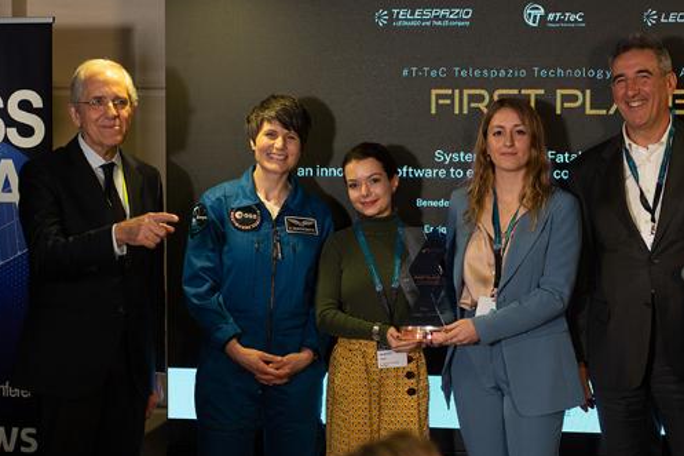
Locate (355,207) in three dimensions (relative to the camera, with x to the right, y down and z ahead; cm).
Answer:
(5, -8, 476)

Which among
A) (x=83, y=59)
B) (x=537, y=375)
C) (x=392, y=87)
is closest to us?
(x=537, y=375)

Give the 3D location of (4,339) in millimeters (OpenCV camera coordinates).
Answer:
(-1386, 459, 5372)

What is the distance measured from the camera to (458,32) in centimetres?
513

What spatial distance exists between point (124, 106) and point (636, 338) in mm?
1965

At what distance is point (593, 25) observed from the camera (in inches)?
198

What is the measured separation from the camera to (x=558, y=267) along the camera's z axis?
4336mm

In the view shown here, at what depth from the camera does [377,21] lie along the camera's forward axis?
518 cm

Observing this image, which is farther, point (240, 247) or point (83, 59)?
point (83, 59)

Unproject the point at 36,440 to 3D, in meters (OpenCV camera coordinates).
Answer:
(-1.25, 0.87, 5.34)

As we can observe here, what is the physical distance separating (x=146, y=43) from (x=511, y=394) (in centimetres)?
273

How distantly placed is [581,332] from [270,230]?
117 cm

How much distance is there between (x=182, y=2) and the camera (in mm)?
5271

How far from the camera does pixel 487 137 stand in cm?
447

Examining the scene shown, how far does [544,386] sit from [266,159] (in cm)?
129

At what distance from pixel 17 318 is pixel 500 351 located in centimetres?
210

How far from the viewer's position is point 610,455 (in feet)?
14.7

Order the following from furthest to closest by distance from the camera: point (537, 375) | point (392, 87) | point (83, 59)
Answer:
point (83, 59) > point (392, 87) > point (537, 375)

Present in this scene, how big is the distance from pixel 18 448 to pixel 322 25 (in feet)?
6.98

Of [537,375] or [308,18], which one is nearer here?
[537,375]

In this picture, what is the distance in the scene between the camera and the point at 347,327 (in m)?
4.52

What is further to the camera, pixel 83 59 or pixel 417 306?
pixel 83 59

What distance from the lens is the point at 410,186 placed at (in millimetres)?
5181
